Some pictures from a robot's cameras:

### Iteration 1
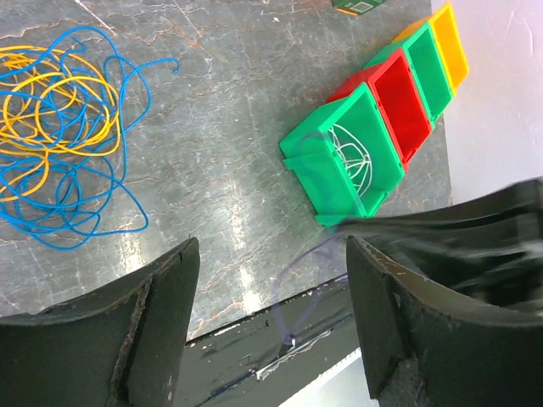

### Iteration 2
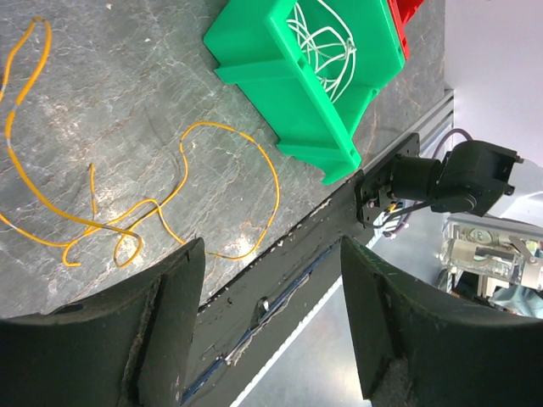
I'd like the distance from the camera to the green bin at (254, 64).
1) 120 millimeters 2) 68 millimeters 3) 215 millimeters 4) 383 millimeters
3
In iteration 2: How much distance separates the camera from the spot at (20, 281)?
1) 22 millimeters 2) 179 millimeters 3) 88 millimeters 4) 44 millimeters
2
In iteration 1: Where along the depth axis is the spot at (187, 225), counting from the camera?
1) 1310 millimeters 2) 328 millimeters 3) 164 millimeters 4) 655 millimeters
2
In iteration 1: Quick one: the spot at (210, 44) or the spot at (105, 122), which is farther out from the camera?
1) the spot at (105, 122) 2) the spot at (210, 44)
2
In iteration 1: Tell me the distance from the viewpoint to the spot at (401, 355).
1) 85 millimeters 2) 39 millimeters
1
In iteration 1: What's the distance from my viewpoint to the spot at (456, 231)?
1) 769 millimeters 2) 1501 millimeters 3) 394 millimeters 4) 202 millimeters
4
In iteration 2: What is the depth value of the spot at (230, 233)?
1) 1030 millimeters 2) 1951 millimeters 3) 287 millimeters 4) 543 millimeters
3
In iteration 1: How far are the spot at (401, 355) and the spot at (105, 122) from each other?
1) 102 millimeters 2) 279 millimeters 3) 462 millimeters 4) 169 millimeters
2
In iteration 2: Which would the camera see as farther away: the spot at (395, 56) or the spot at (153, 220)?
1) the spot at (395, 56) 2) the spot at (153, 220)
1
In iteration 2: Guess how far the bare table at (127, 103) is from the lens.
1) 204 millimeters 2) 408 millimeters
1
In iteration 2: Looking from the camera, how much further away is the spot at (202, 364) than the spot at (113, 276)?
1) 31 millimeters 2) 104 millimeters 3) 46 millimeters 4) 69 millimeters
4
